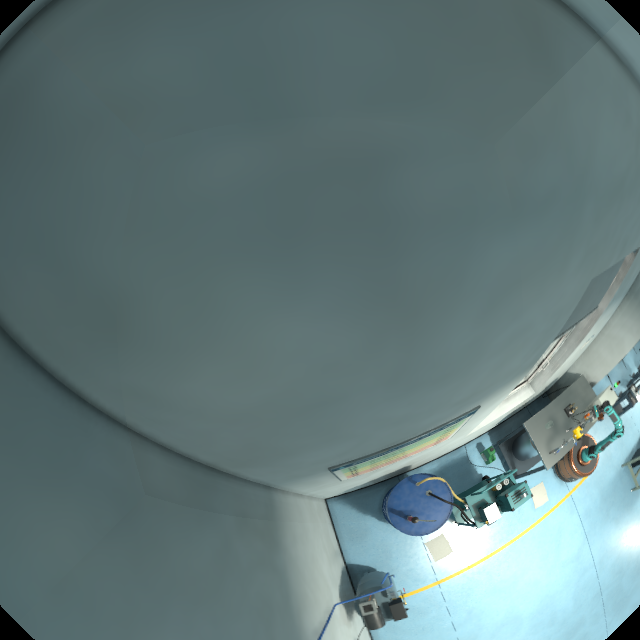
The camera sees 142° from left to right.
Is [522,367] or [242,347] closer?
[242,347]

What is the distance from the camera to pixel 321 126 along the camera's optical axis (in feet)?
0.581

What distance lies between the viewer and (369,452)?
40.93 inches

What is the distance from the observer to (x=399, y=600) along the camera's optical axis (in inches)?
42.36

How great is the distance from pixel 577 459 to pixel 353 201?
3796 mm

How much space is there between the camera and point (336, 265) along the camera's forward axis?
0.948 ft

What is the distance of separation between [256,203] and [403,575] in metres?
3.432

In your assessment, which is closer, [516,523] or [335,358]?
[335,358]

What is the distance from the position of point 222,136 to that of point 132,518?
0.639m

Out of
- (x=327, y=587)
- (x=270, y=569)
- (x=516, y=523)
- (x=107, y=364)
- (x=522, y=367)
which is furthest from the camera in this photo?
(x=516, y=523)

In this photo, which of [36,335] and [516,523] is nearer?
[36,335]

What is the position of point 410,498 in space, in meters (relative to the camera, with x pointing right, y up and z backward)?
(0.769, -1.517, -1.738)

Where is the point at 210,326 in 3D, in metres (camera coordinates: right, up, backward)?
(-0.137, -0.008, -0.303)

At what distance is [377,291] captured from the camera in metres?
0.335

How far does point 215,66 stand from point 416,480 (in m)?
2.509

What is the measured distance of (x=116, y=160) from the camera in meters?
0.141

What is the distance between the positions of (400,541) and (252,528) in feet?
7.866

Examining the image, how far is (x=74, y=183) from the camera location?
134 millimetres

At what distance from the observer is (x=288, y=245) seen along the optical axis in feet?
0.838

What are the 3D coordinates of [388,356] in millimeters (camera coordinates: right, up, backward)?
(126, -67, -462)

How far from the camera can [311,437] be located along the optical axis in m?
0.678

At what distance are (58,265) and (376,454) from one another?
1.246m

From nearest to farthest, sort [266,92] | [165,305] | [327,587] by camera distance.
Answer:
[266,92] < [165,305] < [327,587]
